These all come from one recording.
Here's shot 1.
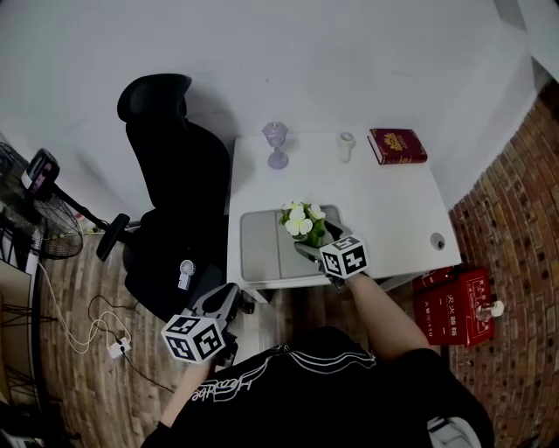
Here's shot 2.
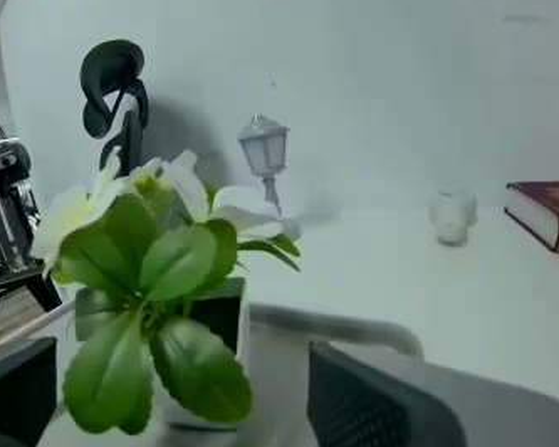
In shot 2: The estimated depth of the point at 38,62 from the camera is 63 cm.
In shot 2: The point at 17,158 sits 54 cm from the camera.
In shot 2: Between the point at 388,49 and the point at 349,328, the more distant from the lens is the point at 388,49.
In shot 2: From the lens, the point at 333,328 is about 19 cm away.
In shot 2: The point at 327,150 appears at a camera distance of 48 cm.
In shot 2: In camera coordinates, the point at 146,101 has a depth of 47 cm.
